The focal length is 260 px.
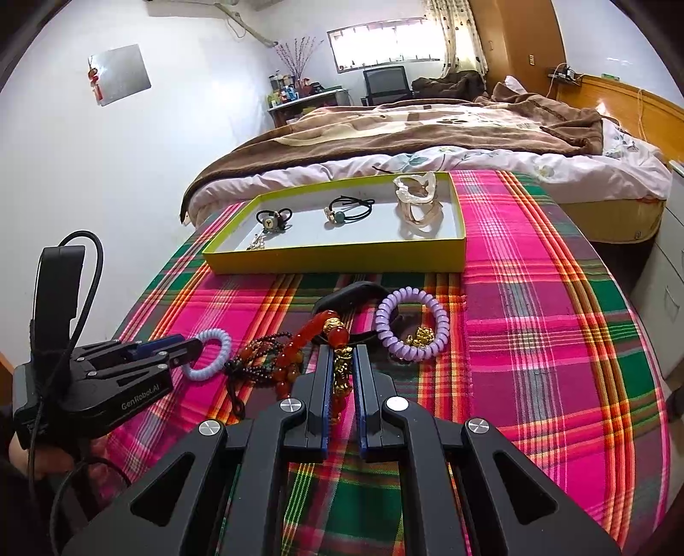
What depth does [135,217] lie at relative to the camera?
1.07m

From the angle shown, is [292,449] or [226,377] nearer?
[292,449]

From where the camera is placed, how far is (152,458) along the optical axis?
13.3cm

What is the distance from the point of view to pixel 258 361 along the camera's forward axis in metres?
0.18

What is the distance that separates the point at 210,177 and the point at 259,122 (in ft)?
5.82

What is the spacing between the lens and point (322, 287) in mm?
234

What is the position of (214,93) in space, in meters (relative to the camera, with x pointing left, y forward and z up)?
(0.979, 1.458, 1.507)

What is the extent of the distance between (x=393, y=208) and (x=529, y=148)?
64.2 centimetres

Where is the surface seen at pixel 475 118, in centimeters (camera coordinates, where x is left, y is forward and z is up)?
(-62.1, 90.9, 77.7)

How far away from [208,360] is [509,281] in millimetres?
259

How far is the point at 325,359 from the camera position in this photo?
0.11m

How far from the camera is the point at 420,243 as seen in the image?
192 mm

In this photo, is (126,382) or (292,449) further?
(126,382)

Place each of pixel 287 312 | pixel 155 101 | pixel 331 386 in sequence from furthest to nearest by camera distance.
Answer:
pixel 155 101
pixel 287 312
pixel 331 386

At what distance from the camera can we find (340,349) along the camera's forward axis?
0.394 ft

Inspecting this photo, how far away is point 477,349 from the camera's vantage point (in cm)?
15.1

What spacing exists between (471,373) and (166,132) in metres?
1.84

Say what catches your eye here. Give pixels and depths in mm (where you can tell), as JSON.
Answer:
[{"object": "pale blue coil hair tie", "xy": [210, 355]}, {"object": "black band", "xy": [355, 291]}, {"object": "yellow tray", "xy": [334, 261], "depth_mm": 230}, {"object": "purple coil tie", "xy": [413, 325]}]
